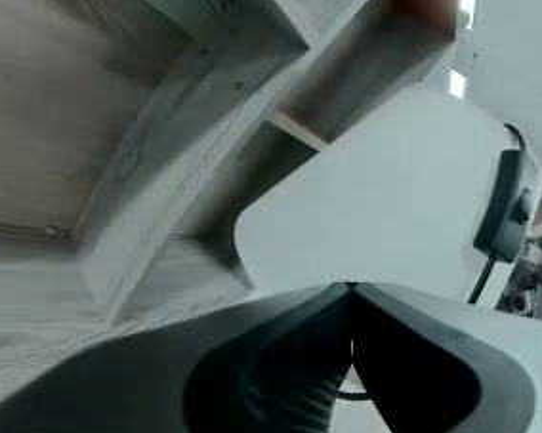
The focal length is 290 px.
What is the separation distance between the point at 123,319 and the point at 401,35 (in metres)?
0.552

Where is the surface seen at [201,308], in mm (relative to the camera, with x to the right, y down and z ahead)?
(-97, 126, 412)

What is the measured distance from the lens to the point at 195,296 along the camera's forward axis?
42.3cm

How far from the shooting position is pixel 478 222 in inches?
4.98

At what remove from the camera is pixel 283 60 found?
0.656ft

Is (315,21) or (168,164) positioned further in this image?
(168,164)

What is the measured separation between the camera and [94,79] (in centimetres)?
23.5

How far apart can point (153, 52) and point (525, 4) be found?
8.713ft

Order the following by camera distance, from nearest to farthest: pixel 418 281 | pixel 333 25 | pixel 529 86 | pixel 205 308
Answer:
pixel 418 281 → pixel 333 25 → pixel 205 308 → pixel 529 86

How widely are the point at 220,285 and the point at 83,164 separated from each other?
26.7 cm

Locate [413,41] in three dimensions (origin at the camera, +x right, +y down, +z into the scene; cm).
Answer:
(22.1, -28.1, 36.6)

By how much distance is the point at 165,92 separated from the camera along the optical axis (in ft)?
0.890

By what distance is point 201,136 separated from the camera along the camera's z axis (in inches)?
9.42

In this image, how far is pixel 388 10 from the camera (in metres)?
0.377

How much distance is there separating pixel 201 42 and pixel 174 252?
1.041 feet

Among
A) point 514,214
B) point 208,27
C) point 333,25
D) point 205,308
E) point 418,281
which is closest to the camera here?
point 514,214

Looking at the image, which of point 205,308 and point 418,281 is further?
point 205,308

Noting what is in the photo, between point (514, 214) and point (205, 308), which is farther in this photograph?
point (205, 308)

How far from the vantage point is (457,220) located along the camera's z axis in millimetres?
132

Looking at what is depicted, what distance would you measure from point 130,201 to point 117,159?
0.056 m

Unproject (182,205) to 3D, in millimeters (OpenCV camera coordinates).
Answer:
(-74, -8, 247)

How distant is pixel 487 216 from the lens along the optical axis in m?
0.122

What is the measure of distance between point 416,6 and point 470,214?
1.304 ft
